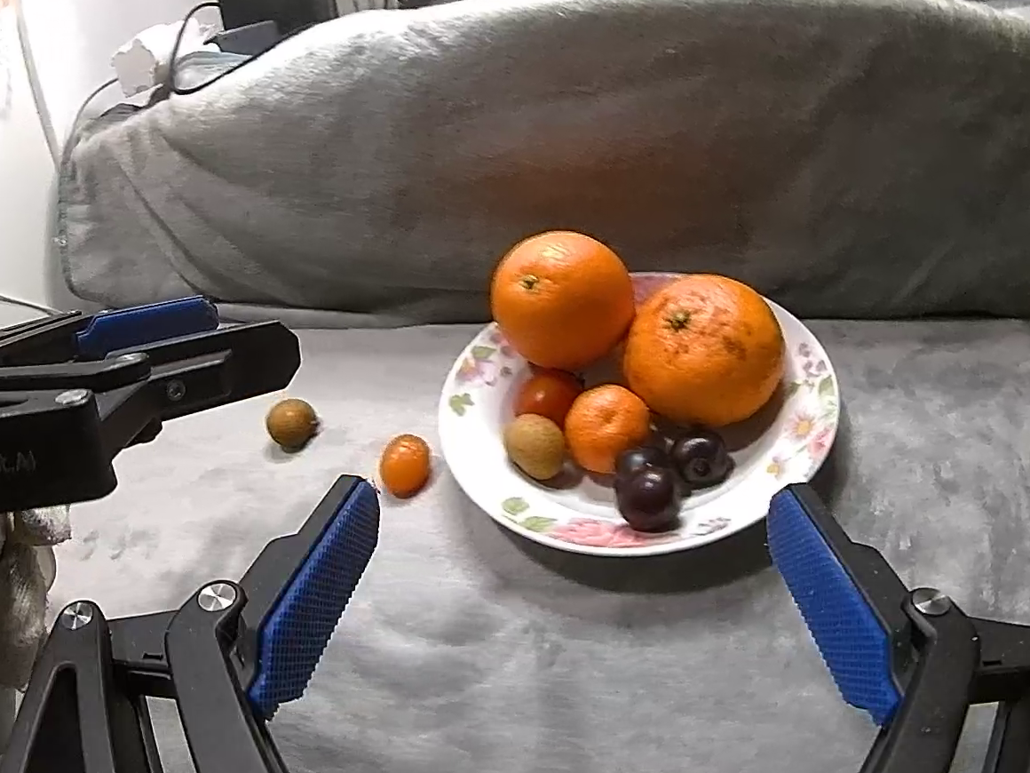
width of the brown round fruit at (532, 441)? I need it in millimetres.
approx. 28 mm
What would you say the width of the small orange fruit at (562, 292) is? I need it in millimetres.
approx. 62 mm
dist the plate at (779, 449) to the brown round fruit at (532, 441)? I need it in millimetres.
approx. 102 mm
